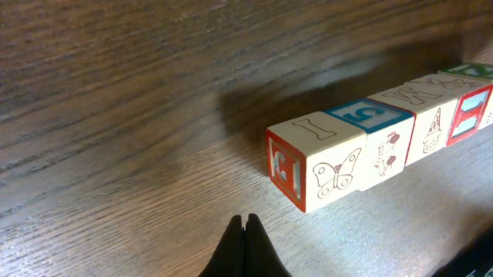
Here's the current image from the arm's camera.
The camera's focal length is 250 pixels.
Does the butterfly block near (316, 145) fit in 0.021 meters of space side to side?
No
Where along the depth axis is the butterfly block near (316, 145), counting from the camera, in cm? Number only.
9.5
